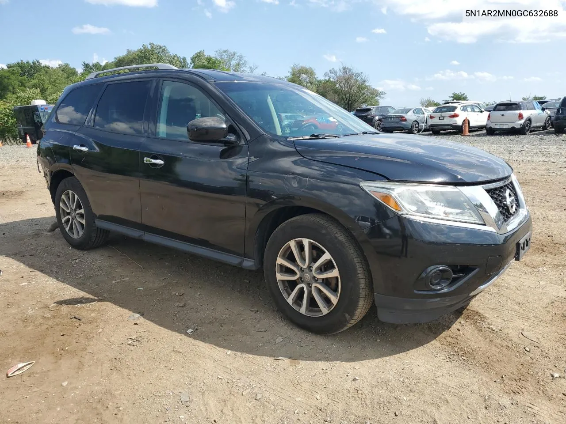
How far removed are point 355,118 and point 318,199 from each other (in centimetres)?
179

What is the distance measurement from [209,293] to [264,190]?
1.26 meters

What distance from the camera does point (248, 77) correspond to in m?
4.05

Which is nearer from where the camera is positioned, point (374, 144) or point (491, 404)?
point (491, 404)

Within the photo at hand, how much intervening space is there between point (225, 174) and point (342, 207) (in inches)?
41.0

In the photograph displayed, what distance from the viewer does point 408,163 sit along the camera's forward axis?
9.11ft

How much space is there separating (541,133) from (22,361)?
22.4m

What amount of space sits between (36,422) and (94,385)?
35 cm

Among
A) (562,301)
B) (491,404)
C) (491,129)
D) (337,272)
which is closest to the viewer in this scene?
(491,404)

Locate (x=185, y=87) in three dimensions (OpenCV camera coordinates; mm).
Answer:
(-848, -1077, 3840)

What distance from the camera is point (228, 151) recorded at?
3395mm

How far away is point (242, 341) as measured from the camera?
3.13 metres

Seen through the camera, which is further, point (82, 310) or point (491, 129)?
point (491, 129)

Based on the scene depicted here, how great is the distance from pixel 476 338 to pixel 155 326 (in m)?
2.33

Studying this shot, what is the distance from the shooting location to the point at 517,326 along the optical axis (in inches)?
127

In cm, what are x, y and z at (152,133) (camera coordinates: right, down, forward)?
(-117, -71, 397)

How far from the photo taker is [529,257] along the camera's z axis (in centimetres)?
450

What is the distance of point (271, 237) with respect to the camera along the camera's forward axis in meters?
3.17

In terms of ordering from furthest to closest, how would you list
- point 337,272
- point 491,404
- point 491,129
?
1. point 491,129
2. point 337,272
3. point 491,404

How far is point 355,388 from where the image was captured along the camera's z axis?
103 inches

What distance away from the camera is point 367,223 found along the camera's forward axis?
106 inches

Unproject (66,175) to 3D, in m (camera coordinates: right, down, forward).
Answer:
(-2.47, -0.42, 5.07)
